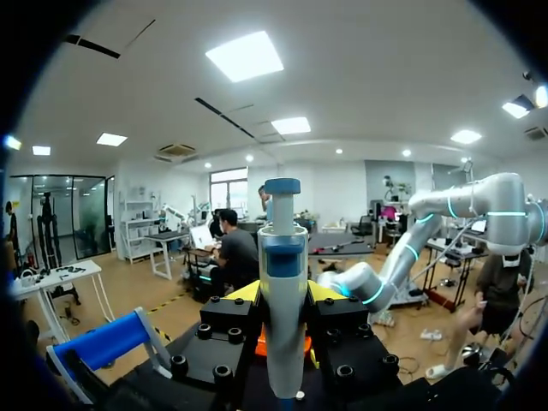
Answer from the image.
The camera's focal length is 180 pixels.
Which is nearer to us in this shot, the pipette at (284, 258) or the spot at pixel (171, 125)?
The pipette at (284, 258).
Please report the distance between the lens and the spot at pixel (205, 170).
5.64 m.
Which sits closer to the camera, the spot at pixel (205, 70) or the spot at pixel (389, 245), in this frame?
The spot at pixel (205, 70).
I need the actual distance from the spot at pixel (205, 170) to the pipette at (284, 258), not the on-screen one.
6.33 m.
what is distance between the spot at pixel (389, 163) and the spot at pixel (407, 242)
5.28 m.
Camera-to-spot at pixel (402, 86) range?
1.45 m.
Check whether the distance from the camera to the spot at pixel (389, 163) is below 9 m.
Yes.
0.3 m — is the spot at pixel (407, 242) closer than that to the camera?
No.
